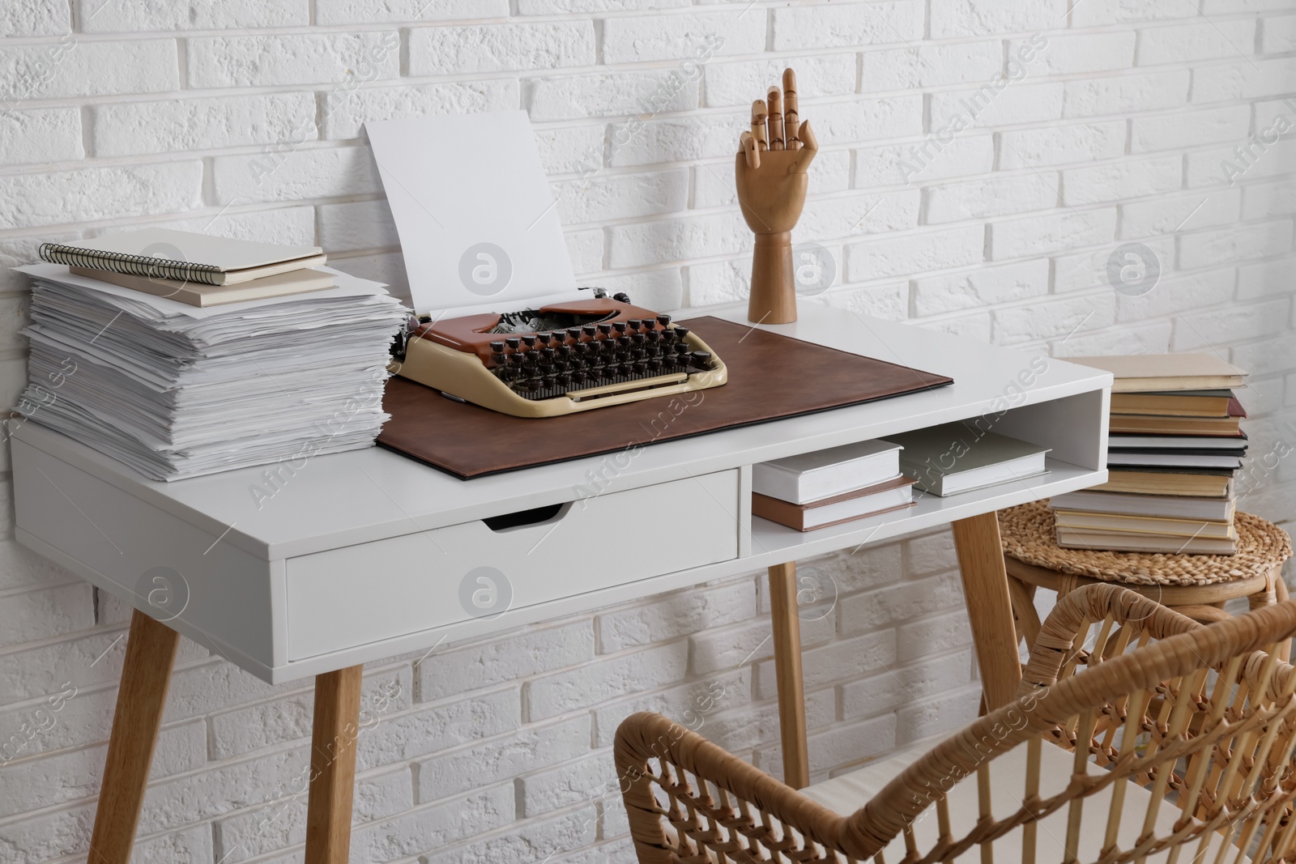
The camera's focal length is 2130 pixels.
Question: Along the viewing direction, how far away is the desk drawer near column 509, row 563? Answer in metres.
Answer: about 1.82 m

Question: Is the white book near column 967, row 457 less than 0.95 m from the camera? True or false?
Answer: false

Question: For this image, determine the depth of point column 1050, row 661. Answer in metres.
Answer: about 2.10 m

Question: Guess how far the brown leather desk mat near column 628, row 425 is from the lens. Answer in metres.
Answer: about 1.94 m

